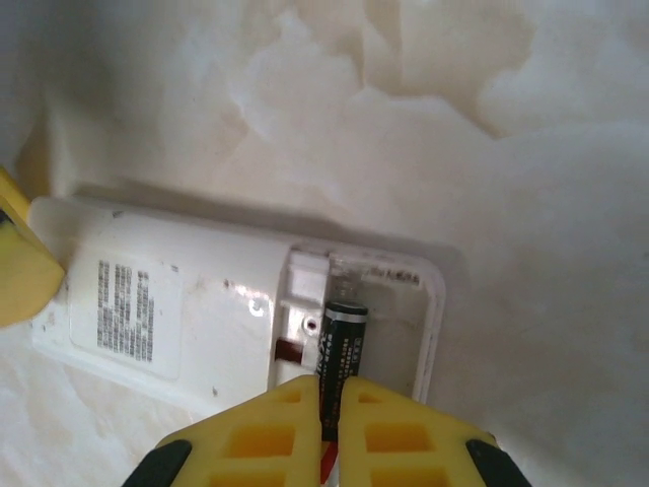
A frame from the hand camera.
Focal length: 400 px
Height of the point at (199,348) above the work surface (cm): 1.7
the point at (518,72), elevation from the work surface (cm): 0.0
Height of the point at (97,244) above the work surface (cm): 1.8
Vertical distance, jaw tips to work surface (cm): 1.6
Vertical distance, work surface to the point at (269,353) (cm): 1.7
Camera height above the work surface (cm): 9.9
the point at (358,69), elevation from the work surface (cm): 0.0
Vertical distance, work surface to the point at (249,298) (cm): 1.7
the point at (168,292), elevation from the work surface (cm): 1.8
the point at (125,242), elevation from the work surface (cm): 1.8
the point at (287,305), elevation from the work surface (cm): 1.6
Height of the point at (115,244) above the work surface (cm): 1.8
